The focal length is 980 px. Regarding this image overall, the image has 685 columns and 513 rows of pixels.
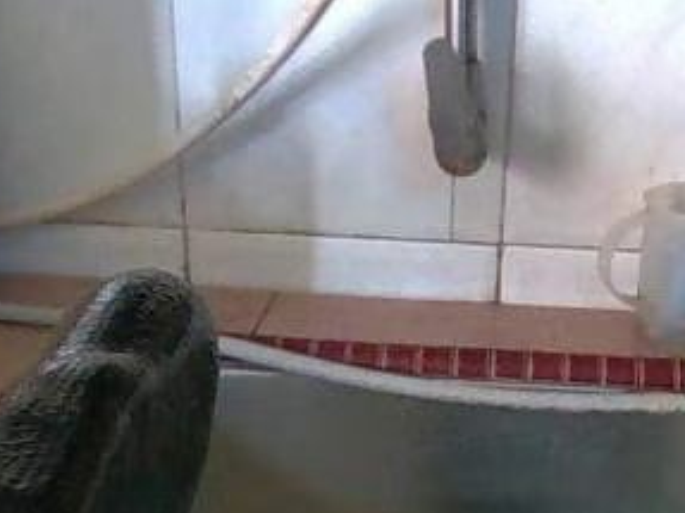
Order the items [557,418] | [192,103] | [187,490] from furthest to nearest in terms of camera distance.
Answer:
[192,103] → [557,418] → [187,490]

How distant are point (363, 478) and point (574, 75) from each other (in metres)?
0.248

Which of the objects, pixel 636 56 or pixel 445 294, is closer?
pixel 636 56

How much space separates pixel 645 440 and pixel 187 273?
285mm

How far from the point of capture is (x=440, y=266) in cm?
56.9

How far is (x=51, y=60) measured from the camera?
0.558 metres

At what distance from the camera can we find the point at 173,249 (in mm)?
589

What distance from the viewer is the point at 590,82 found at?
0.519m

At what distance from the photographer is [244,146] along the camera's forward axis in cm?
56.1

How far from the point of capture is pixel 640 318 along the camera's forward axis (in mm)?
517

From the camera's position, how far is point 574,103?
0.525 m

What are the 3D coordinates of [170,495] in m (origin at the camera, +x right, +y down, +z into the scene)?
(-0.016, 0.022, 0.088)

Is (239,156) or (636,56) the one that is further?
(239,156)

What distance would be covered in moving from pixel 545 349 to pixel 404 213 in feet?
0.377

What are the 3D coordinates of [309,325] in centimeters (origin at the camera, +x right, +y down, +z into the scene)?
(-1.9, 3.9, 54.4)

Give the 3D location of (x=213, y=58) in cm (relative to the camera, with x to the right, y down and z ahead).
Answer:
(-7.2, -11.2, 54.5)

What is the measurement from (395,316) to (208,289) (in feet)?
0.379

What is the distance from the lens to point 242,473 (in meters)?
0.528

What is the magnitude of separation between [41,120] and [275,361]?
206 mm

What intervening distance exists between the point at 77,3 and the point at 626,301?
0.349 m

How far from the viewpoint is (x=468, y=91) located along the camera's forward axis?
46.5 cm

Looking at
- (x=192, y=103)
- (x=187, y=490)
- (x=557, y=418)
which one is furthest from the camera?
(x=192, y=103)
